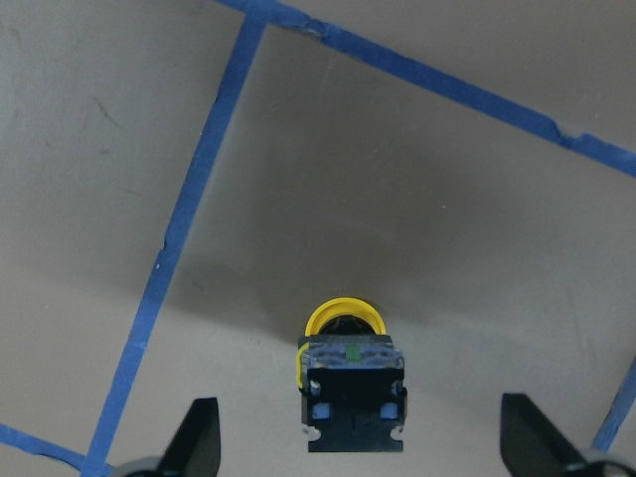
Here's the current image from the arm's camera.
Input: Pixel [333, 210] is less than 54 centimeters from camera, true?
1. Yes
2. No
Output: 1
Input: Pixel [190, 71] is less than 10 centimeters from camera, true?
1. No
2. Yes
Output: 1
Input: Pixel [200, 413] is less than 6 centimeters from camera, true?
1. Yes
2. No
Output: 2
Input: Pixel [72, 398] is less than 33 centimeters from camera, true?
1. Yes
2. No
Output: 1
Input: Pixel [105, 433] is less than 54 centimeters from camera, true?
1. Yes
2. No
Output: 1
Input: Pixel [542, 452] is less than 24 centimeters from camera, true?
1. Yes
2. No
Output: 1
